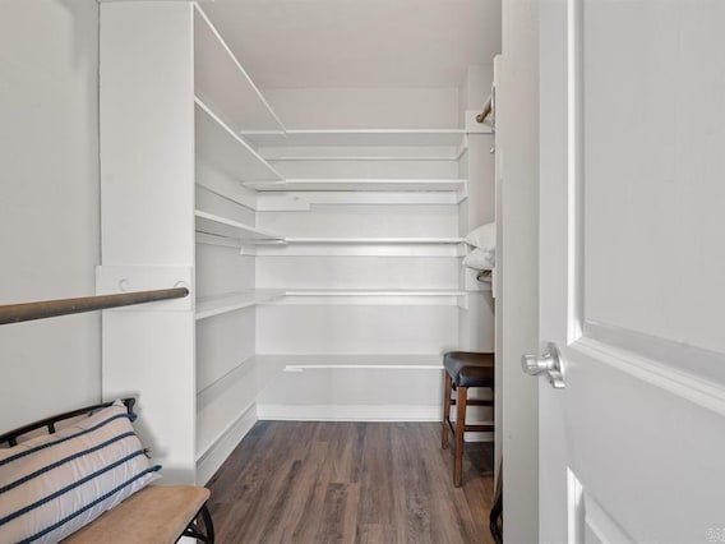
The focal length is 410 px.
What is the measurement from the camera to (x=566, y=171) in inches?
26.1

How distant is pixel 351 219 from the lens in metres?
3.10

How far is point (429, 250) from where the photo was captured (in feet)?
9.92

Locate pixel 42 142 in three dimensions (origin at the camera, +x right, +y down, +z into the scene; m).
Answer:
(-0.92, -0.38, 1.23)

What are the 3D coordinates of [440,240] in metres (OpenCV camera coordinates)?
(0.52, -0.21, 2.70)

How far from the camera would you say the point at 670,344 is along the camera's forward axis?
43 centimetres

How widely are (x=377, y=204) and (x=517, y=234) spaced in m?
1.84

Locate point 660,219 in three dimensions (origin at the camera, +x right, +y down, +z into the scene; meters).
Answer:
(0.33, -0.06, 0.44)

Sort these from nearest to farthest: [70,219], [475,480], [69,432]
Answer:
[69,432] < [70,219] < [475,480]

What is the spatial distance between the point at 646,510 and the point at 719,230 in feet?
1.03

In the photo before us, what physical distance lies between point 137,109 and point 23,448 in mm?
1050

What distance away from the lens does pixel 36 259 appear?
121 centimetres

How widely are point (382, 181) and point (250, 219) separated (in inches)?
39.8

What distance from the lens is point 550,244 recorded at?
0.72 meters

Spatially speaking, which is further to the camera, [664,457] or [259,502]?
[259,502]

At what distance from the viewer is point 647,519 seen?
45 cm

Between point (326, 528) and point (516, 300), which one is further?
point (326, 528)

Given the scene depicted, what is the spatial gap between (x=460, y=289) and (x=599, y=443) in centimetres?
238

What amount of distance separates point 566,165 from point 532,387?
826 millimetres

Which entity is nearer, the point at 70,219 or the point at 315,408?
the point at 70,219

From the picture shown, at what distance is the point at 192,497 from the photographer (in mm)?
1197

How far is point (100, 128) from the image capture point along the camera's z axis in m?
1.43

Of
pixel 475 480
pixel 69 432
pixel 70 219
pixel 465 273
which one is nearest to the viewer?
pixel 69 432
